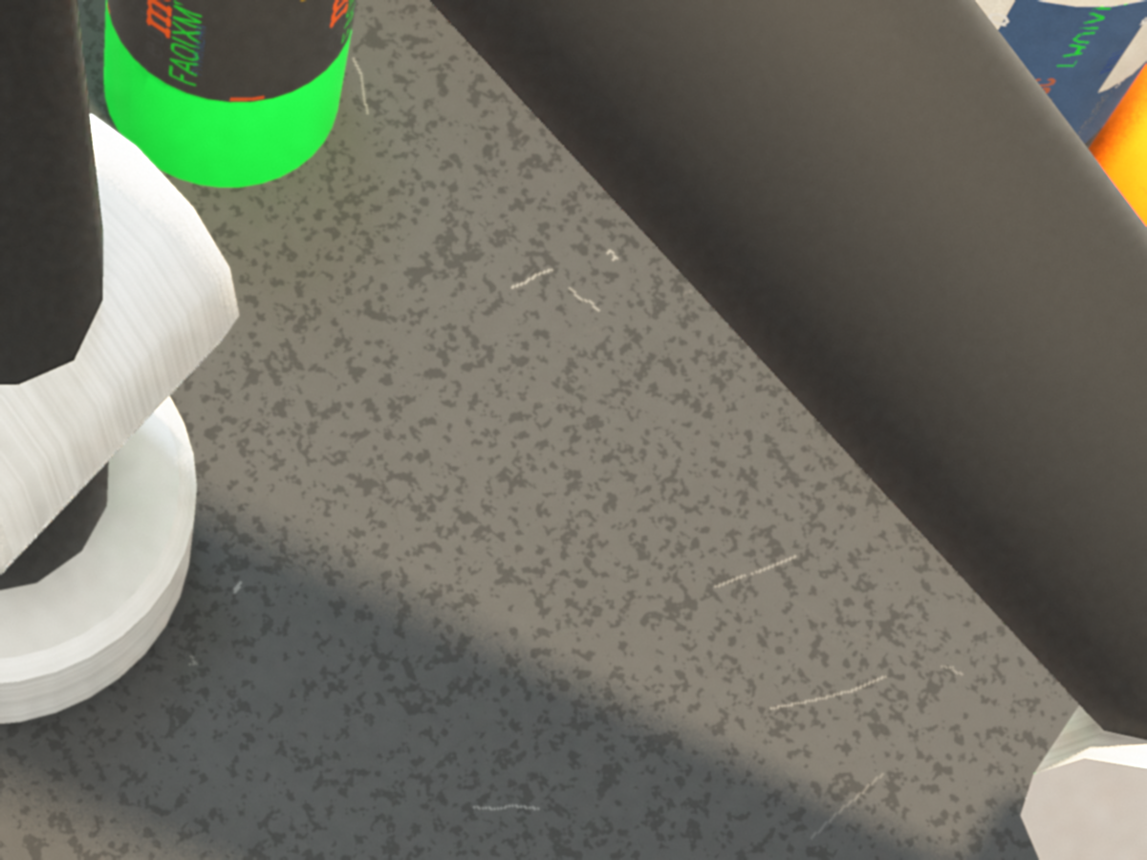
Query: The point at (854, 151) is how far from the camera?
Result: 31.9 cm.
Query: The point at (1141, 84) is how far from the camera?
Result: 64.0 cm.
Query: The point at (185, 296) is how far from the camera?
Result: 49.4 cm.
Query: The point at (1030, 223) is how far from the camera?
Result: 33.5 cm.
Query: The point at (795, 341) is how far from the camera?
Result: 34.1 cm.
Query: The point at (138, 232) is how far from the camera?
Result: 48.5 cm.
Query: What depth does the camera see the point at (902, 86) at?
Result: 31.9 cm.
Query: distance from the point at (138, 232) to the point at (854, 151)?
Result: 20.4 cm.
